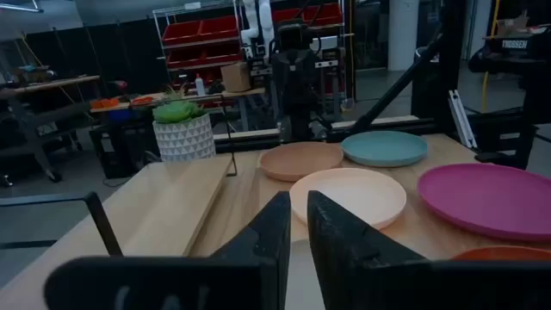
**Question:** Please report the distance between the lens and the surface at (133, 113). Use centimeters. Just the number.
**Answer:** 275.1

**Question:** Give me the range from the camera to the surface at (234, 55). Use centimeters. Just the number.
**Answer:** 354.1

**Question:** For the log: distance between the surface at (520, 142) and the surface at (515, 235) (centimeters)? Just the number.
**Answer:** 49.4

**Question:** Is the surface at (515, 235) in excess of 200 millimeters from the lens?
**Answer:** Yes.

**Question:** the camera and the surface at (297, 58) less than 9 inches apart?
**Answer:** No.

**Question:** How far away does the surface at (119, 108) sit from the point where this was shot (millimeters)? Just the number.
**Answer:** 2742

